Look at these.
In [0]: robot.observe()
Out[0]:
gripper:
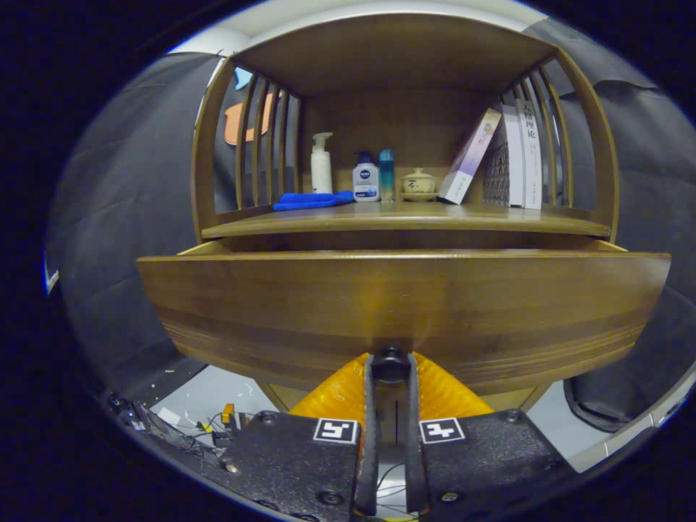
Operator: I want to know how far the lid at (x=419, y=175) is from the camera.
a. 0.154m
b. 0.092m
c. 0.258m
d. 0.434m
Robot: d
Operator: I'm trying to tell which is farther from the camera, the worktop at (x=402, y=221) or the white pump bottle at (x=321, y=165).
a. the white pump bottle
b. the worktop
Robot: a
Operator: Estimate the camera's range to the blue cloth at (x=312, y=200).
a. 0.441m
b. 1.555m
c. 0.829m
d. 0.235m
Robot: a
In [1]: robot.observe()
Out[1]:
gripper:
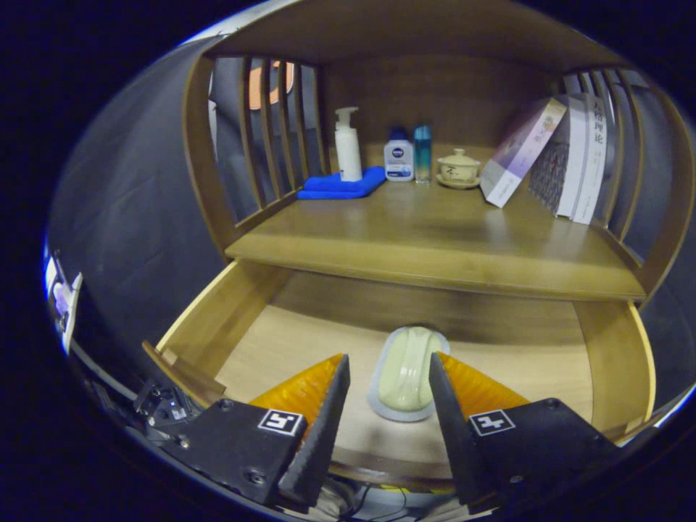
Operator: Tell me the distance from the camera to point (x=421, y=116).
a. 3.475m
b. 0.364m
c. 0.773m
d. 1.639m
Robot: b
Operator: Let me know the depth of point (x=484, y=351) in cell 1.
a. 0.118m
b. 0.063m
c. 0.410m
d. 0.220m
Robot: d
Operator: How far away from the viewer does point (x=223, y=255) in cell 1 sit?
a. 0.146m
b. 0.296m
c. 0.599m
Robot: b
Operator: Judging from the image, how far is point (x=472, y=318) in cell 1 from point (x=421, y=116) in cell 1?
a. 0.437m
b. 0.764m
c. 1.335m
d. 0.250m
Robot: a
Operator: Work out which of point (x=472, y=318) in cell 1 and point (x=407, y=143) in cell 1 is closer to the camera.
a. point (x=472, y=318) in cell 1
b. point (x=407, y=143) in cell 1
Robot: a
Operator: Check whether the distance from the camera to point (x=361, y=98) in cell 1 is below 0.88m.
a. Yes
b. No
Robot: a
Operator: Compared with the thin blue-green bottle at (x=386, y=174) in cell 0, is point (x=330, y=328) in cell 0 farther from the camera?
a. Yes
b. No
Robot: b
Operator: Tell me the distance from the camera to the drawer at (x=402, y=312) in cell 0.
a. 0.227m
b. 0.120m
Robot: b
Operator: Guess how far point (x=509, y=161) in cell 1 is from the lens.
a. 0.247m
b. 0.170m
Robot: a
